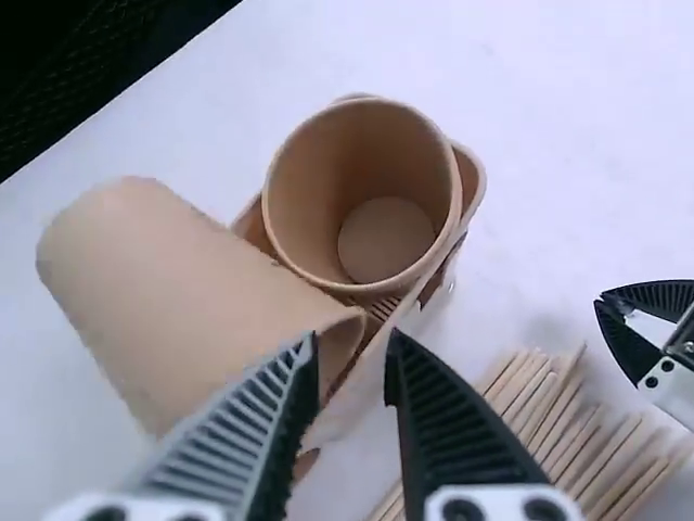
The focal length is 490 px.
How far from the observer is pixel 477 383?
30.9 centimetres

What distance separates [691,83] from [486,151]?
0.144m

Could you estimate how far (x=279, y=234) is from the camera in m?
0.192

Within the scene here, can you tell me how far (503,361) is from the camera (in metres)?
0.307

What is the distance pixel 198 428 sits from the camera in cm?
9.7

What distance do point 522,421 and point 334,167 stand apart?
19.5cm

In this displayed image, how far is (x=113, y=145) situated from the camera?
381 mm

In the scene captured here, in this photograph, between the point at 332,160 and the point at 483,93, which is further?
the point at 483,93

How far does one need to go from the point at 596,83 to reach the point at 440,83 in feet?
0.348

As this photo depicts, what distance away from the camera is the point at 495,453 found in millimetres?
90

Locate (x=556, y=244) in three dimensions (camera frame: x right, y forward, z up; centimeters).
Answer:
(14.3, 32.0, 0.6)

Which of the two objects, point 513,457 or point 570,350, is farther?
point 570,350

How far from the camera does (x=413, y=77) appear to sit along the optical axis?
36.1 centimetres

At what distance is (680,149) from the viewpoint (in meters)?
0.326

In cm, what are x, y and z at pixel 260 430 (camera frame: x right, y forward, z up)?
(-1.5, 9.8, -3.5)

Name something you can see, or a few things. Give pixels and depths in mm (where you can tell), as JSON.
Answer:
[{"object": "held cup", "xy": [164, 294]}, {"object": "seated cup", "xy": [326, 163], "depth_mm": 217}]

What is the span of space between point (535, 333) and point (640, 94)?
181 millimetres

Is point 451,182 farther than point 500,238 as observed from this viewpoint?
No
